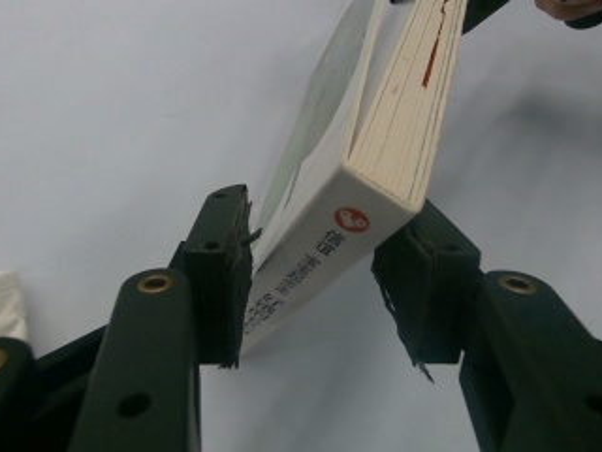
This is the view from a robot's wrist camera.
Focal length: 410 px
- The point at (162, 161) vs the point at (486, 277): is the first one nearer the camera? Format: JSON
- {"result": false}
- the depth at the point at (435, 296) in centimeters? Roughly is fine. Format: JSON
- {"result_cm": 8}
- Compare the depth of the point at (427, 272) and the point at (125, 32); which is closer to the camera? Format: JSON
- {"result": "point at (427, 272)"}
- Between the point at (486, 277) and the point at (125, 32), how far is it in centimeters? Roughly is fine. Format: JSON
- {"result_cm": 31}
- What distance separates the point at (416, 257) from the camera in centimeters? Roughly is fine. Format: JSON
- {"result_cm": 8}
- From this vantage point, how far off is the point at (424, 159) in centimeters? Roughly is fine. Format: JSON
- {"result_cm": 8}
